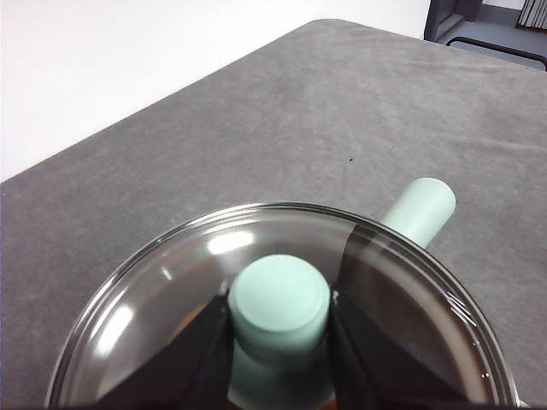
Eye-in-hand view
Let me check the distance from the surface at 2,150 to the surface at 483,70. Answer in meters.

0.664 meters.

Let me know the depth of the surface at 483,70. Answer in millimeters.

609 millimeters.

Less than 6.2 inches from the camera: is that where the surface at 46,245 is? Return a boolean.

False

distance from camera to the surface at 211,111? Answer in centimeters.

53.3 centimeters.

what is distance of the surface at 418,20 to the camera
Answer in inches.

47.4 inches.

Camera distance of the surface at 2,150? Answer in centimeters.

42.3 centimeters.

